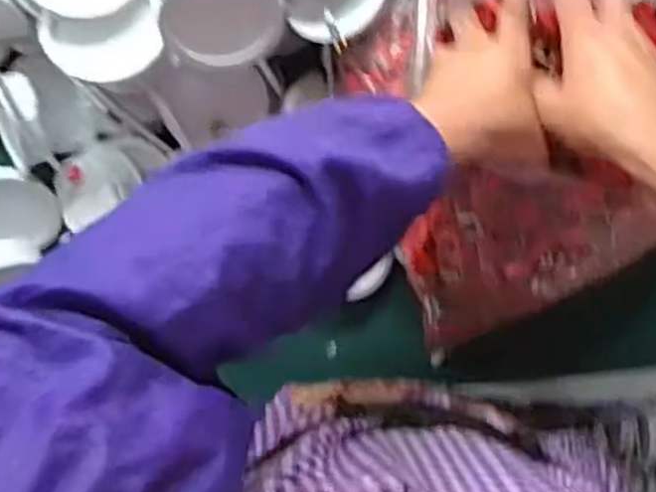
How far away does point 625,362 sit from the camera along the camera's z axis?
0.686 metres

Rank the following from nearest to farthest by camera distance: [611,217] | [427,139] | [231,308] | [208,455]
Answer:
[208,455], [231,308], [427,139], [611,217]

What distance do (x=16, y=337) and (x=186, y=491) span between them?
0.248 ft

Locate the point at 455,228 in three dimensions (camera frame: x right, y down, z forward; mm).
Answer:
(84, -12, 511)

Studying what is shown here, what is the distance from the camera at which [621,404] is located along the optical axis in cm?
100.7

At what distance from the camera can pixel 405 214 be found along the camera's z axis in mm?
375

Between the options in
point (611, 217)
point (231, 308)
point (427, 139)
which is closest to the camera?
point (231, 308)

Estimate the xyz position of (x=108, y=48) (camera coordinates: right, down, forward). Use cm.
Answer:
(-13.3, -12.1, 48.1)

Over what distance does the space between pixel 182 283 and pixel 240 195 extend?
51mm

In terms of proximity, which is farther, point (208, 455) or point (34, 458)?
point (208, 455)

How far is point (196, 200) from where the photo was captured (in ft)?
1.094

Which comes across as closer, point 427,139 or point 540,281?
point 427,139

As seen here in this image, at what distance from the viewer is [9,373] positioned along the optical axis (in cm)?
26.5

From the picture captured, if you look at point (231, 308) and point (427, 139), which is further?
point (427, 139)

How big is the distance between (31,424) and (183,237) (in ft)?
0.302

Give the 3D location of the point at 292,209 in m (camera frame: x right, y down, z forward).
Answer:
(-0.015, -0.016, 0.336)

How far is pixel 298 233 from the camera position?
33.9 centimetres

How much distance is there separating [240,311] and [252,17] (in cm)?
22.4

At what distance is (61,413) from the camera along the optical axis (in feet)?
0.830

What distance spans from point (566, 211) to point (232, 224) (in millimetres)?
250

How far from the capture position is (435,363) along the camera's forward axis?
2.008 feet

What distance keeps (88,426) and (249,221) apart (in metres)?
0.107

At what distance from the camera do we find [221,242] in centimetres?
31.5
